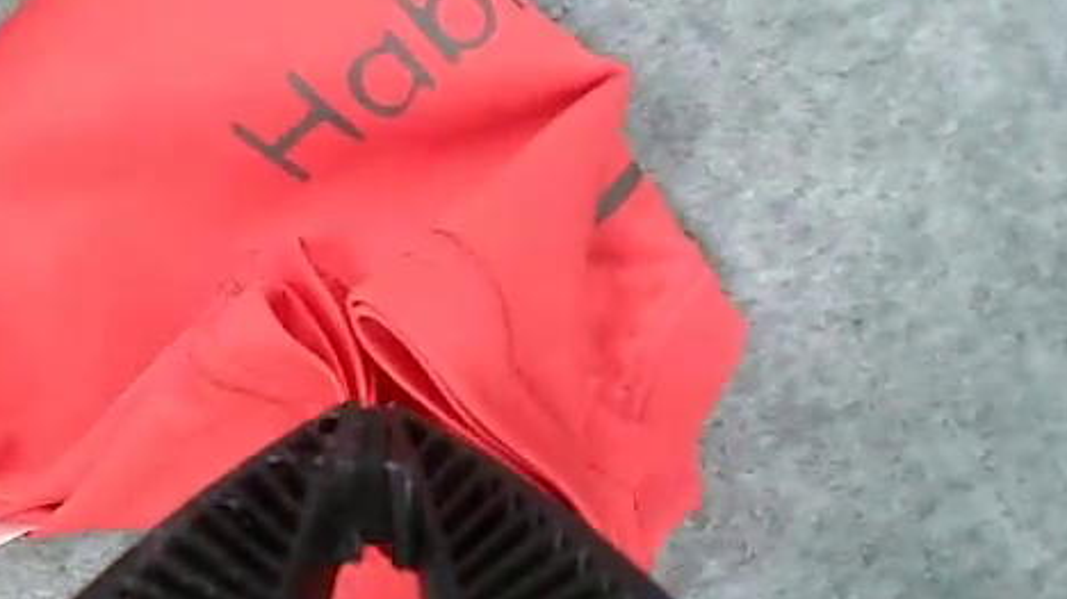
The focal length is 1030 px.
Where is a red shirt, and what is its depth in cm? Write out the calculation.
Location: (274, 167)
Opposite edges: (90, 527), (577, 41)
Size in the image = sqrt((577 - 90)^2 + (527 - 41)^2) = 688 px
True size ≈ 12.3 cm
Depth = focal length * true size / size in the image = 1030 * 12.3 / 688 = 18.4 cm
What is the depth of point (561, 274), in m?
0.177
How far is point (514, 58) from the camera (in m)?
0.176
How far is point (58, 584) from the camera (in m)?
0.234
